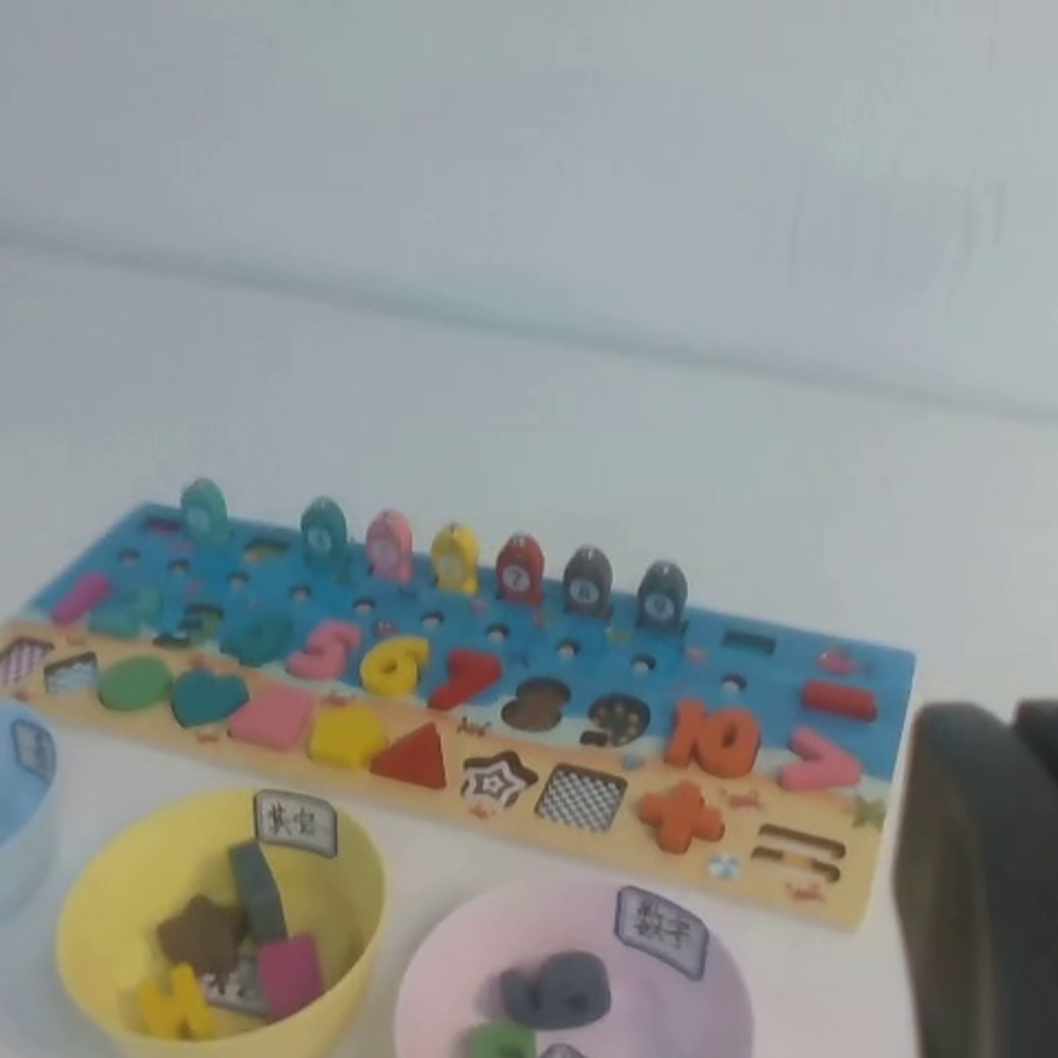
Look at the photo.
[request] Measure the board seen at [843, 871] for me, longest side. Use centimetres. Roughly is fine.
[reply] I'd put the board seen at [843, 871] at 44 cm.
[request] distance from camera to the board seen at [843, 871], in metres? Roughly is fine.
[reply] I'd say 0.53 m.
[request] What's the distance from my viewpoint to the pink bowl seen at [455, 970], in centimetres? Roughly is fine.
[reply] Approximately 48 cm.
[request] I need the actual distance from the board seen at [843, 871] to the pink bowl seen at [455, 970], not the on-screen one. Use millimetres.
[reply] 165 mm
